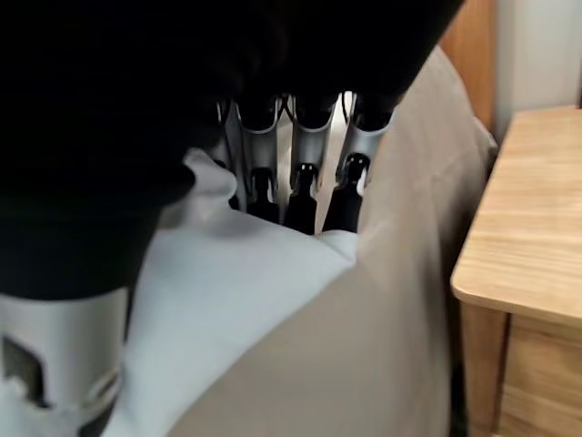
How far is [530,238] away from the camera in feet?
0.964

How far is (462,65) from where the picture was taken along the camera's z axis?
0.518 m

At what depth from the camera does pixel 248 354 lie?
123 millimetres

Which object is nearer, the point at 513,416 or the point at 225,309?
the point at 225,309

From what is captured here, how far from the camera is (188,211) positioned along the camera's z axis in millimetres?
97

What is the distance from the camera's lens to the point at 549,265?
0.847ft

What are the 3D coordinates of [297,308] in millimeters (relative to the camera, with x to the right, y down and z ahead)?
(8, 31, 116)

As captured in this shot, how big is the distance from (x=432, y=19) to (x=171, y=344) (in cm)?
11.0

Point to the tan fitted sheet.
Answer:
[400, 273]

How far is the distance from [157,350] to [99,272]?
0.148 feet

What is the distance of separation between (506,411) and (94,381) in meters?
0.447

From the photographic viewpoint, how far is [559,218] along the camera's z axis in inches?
11.86

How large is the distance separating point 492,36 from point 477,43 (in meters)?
0.038

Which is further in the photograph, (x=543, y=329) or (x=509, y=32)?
(x=509, y=32)

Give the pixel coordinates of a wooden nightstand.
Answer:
(527, 246)

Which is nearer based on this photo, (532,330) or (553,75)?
(532,330)

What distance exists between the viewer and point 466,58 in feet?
1.677

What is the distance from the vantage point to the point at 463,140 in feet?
1.430

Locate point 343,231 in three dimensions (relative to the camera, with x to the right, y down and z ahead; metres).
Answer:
(0.029, 0.000, 0.127)
